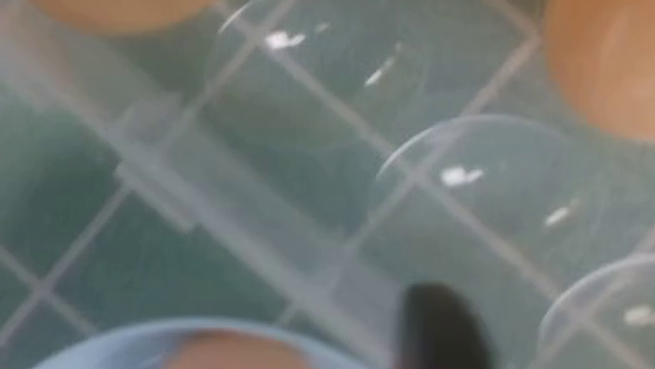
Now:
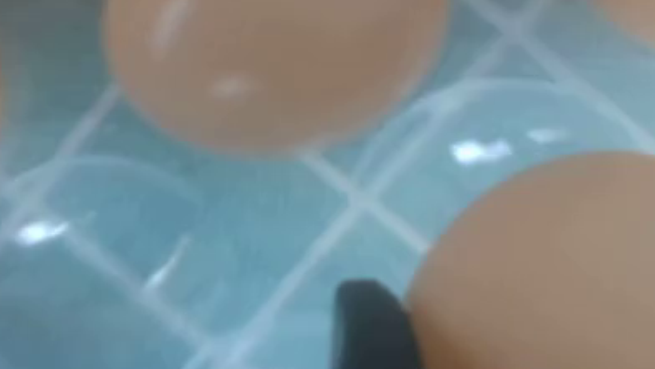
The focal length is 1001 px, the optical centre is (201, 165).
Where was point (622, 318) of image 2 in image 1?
out of view
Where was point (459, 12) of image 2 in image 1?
out of view
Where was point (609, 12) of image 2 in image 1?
out of view
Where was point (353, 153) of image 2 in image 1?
out of view
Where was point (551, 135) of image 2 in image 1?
out of view
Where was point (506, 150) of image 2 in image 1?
out of view
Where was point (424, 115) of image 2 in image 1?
out of view
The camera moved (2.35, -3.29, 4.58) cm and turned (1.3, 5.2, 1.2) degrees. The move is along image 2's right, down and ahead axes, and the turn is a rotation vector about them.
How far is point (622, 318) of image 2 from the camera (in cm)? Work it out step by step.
Match in image 1: out of view, so can't triangulate
Estimated depth ≈ 10.4 cm
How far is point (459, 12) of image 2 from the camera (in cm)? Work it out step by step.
Match in image 1: out of view, so can't triangulate
Estimated depth ≈ 18.0 cm
